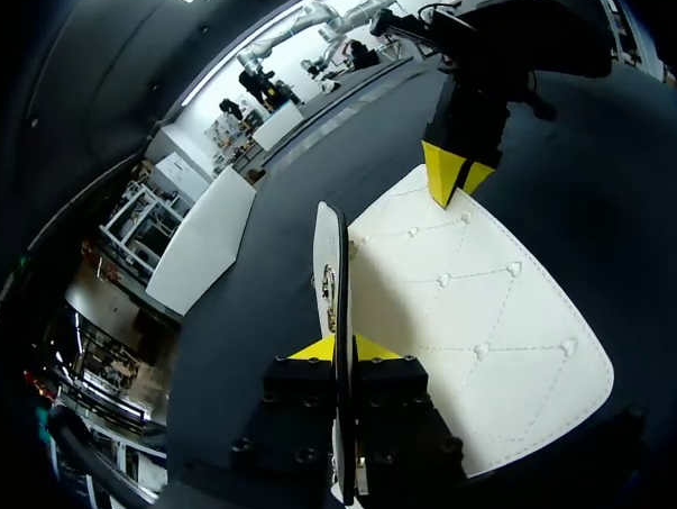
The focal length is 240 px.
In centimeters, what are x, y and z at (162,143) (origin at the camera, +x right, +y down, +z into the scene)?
(-428.7, -266.0, 409.4)

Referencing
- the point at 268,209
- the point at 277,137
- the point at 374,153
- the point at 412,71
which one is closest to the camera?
the point at 374,153

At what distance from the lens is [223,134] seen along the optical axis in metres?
4.626

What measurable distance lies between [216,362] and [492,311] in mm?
388

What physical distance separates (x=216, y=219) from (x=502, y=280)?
57.3 centimetres

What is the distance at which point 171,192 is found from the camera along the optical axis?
388.9cm

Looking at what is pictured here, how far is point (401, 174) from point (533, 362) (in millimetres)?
278

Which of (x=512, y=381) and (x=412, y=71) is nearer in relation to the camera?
(x=512, y=381)

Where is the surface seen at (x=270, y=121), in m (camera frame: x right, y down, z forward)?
(-0.450, -0.857, 1.327)

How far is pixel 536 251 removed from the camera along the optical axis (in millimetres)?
133

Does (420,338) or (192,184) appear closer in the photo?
(420,338)

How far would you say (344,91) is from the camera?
1215 millimetres

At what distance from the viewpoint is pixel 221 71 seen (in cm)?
376.7

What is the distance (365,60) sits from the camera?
10.175 ft

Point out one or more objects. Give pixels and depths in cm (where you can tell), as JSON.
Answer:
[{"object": "quilted top panel", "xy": [479, 323], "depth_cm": 9.4}, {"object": "small metal fitting", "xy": [328, 285]}]

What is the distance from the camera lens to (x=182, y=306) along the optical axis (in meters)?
0.564

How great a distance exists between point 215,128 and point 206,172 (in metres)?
1.100

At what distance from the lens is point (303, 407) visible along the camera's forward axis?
0.067 meters
